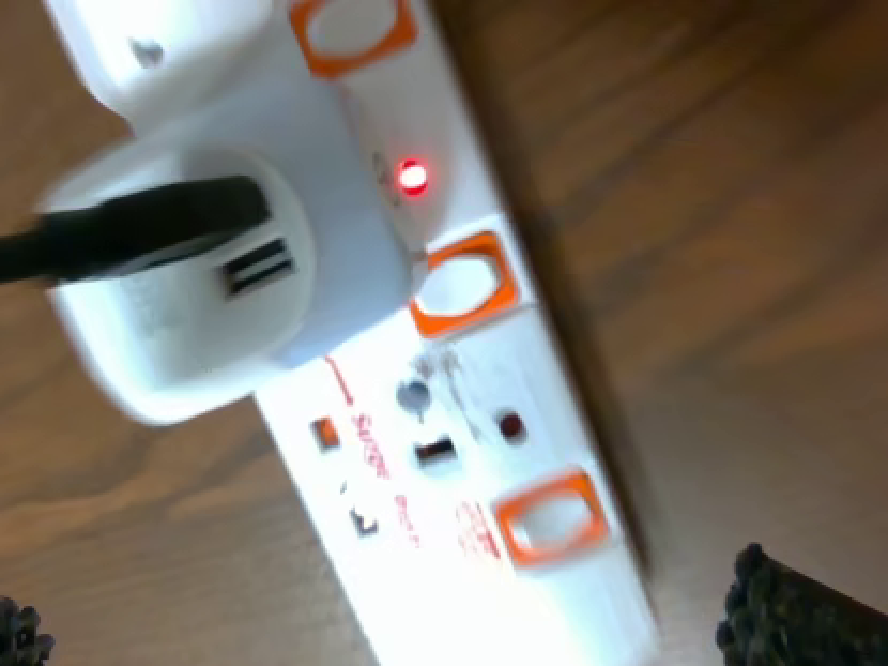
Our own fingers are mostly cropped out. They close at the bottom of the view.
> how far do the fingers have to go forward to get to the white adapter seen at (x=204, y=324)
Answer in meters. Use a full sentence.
The gripper's remaining advance to be level with the white adapter seen at (x=204, y=324) is 0.040 meters.
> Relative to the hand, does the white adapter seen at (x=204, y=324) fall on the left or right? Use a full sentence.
Relative to the gripper, the white adapter seen at (x=204, y=324) is on the left.
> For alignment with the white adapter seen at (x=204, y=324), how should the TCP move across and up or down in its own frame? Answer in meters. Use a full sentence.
It's 0.026 meters left and 0.031 meters up in the gripper's frame.
